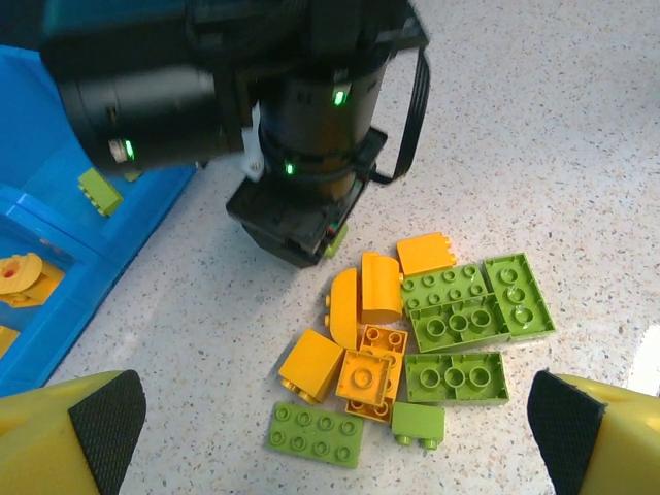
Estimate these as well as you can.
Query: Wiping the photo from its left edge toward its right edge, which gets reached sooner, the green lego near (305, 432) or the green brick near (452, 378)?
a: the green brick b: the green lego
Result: b
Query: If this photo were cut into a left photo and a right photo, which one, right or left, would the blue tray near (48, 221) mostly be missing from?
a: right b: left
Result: a
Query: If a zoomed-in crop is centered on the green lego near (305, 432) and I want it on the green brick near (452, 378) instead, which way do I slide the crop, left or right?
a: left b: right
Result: b
